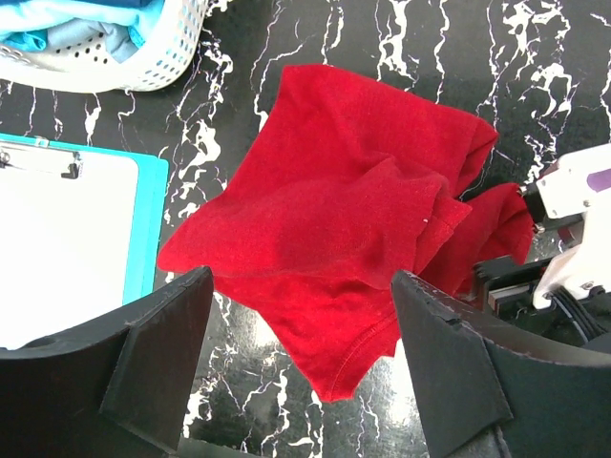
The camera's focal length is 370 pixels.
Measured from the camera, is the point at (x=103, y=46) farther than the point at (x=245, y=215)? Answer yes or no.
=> Yes.
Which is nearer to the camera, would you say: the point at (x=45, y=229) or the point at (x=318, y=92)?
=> The point at (x=318, y=92).
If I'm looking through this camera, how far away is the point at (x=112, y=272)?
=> ~37.0 cm.
